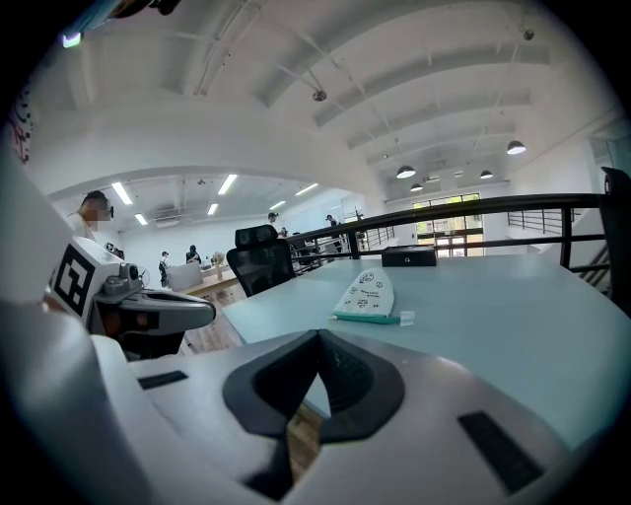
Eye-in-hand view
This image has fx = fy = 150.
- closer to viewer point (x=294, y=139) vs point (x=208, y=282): point (x=208, y=282)
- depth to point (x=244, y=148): 1.91 m
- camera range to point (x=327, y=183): 3.47 m
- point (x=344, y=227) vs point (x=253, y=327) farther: point (x=344, y=227)
